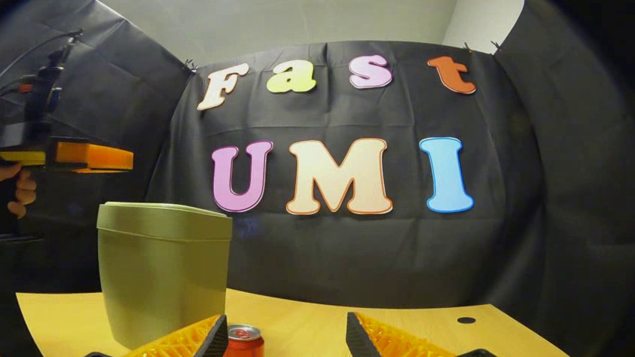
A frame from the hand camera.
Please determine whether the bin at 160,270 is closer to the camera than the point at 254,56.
yes
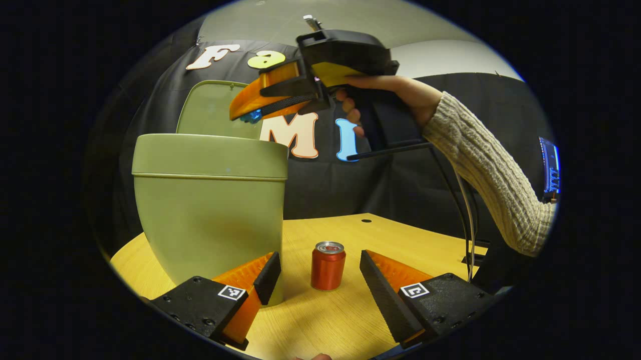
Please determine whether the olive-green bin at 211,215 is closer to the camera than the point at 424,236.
yes
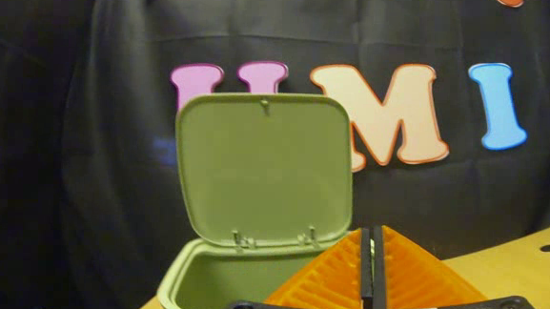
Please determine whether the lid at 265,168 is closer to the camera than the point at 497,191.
yes
